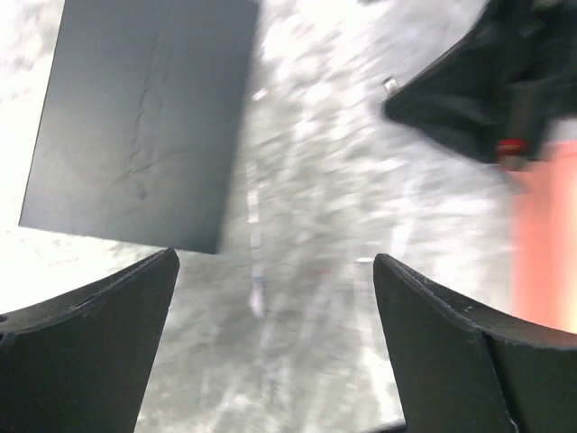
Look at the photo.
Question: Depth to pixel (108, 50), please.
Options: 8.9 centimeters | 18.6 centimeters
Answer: 18.6 centimeters

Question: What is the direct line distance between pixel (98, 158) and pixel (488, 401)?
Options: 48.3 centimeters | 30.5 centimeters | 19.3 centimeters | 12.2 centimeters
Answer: 19.3 centimeters

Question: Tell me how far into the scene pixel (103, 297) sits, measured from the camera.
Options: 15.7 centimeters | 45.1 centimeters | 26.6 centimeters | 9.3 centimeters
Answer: 9.3 centimeters

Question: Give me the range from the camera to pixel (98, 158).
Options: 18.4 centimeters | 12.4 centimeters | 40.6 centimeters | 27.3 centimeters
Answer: 18.4 centimeters

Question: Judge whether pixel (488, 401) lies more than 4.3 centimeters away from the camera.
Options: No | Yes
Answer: Yes

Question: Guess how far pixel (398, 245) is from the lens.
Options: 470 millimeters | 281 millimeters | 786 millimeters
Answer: 281 millimeters

